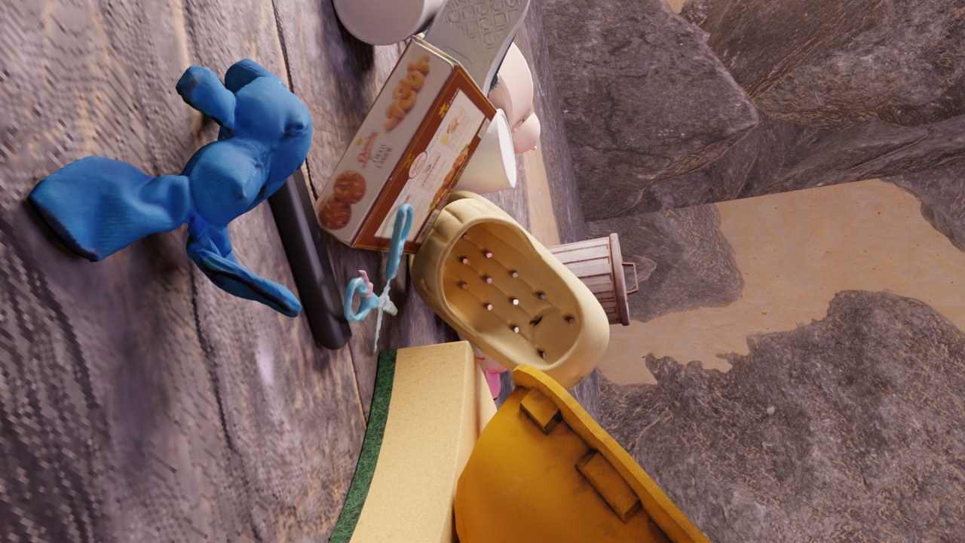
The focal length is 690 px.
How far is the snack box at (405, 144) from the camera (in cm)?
52.6
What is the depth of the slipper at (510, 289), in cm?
58.1
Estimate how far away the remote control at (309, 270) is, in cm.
45.1
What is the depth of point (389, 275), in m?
0.507
